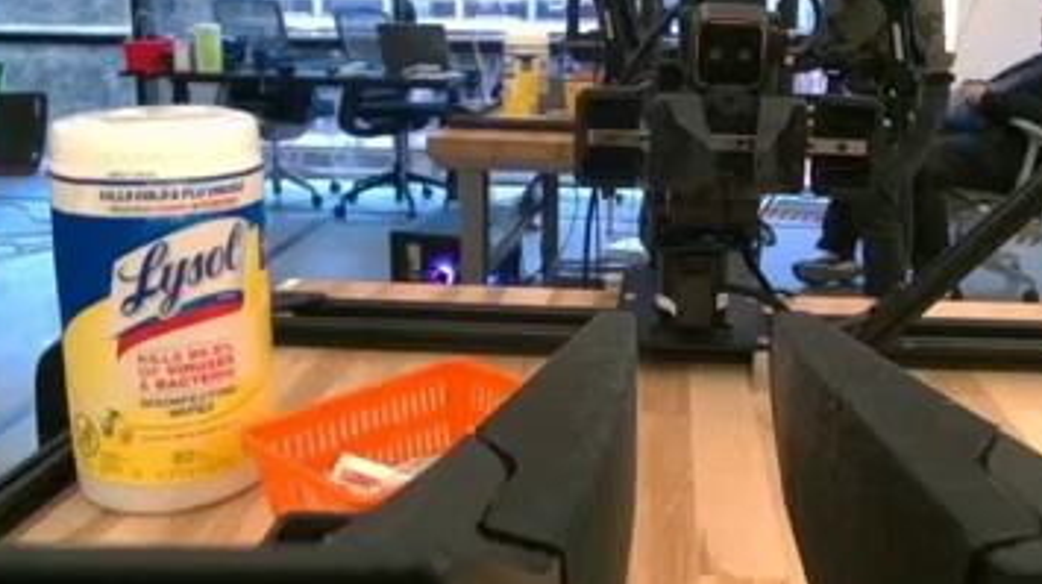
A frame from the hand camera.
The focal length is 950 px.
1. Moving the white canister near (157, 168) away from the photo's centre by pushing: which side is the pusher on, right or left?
right
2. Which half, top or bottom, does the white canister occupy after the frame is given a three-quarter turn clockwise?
bottom
